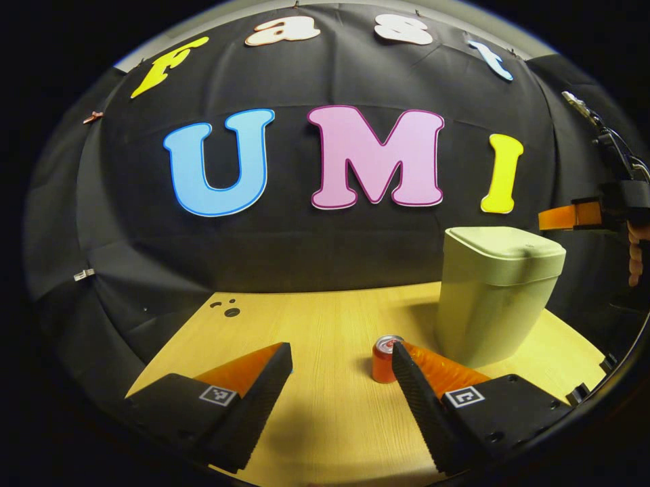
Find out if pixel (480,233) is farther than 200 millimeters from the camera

Yes

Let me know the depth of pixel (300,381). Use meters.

0.364 meters

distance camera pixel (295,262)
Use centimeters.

65.1 centimeters

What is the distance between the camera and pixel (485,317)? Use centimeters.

24.9 centimeters

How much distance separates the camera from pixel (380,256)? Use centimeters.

63.2 centimeters

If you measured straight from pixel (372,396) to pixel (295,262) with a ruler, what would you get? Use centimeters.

46.3 centimeters

